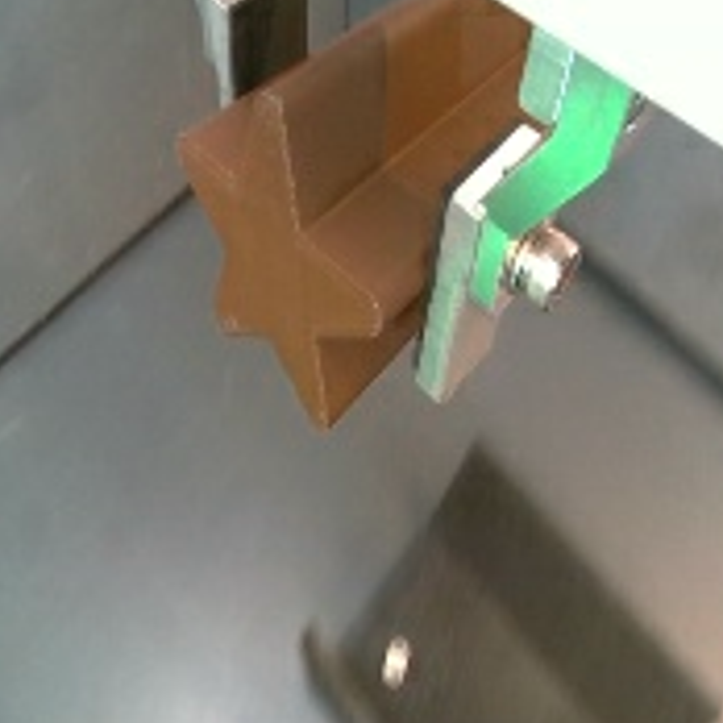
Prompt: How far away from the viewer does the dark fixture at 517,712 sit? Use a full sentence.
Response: From the lens, the dark fixture at 517,712 is about 0.276 meters away.

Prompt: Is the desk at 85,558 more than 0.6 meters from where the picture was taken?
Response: No.

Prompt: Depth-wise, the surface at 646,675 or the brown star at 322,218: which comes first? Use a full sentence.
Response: From the camera's viewpoint, the closer of the surface at 646,675 and the brown star at 322,218 is the brown star at 322,218.

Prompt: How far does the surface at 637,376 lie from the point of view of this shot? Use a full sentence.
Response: The range from the camera to the surface at 637,376 is 0.346 meters.

